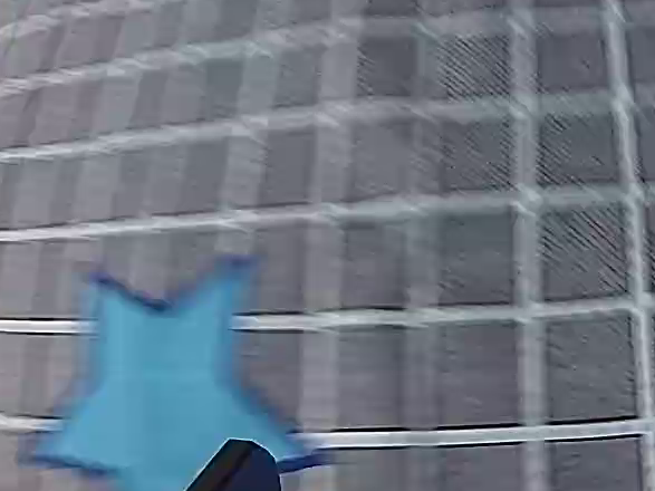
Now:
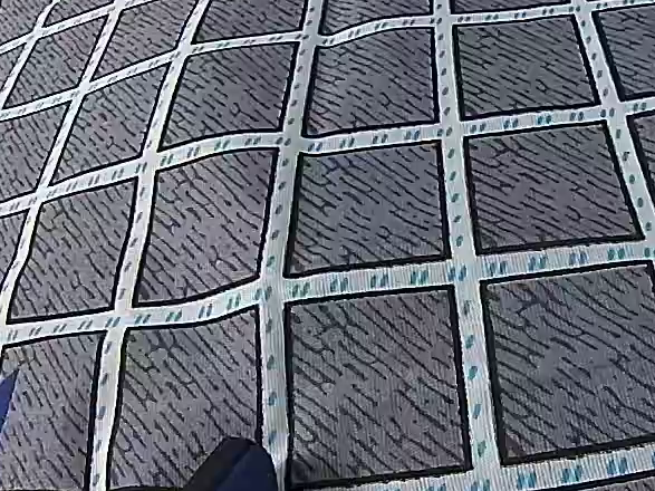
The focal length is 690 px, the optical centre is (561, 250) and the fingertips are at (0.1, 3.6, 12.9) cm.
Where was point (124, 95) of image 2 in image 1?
[291, 49]
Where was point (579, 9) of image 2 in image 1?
[607, 11]
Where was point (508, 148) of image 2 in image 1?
[555, 114]
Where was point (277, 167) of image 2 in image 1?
[410, 118]
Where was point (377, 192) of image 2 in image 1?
[473, 141]
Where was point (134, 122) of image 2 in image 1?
[303, 73]
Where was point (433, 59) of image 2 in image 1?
[507, 45]
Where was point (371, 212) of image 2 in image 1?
[470, 154]
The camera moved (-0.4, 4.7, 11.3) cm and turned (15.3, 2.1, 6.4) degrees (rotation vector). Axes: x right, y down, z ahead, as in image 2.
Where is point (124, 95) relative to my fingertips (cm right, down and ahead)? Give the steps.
Same point in image 1: (291, 49)
Lens distortion: large, but it mostly cancels out here
Corrected for the turn = (291, 49) rotated by (-15.3, -2.1, -6.4) degrees = (261, 268)
Shift in y = 268 - 95 = 173 px
Pixels from centre = 268 - 250 = 18 px
Depth = (focal length * move down - pixels from centre * move ahead) / shift = (690 * 4.7 - 18 * 11.3) / 173 = (3243 - 203.4) / 173 = 3039.6 / 173 = 17.6 cm
Right of the camera ≈ -13.4 cm
Down from the camera ≈ -4.7 cm
From the fingertips = (right, down, depth) - fingertips = (-13.4, -4.7, 17.6) - (0.1, 3.6, 12.9) = (-13.5, -8.3, 4.7) cm
Is that point where the fingertips would close? no
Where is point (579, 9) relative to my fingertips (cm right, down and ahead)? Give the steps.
Same point in image 1: (607, 11)
Lens distortion: small
Corrected for the turn = (607, 11) rotated by (-15.3, -2.1, -6.4) degrees = (564, 202)
Shift in y = 202 - 9 = 193 px
Pixels from centre = 202 - 250 = -48 px
Depth = (focal length * move down - pixels from centre * move ahead) / shift = (690 * 4.7 - (-48) * 11.3) / 193 = (3243 - (-542.4)) / 193 = 3785.4 / 193 = 19.6 cm
Right of the camera ≈ 0.5 cm
Down from the camera ≈ -7.2 cm
From the fingertips = (right, down, depth) - fingertips = (0.5, -7.2, 19.6) - (0.1, 3.6, 12.9) = (0.4, -10.8, 6.7) cm
Is that point where the fingertips would close? no
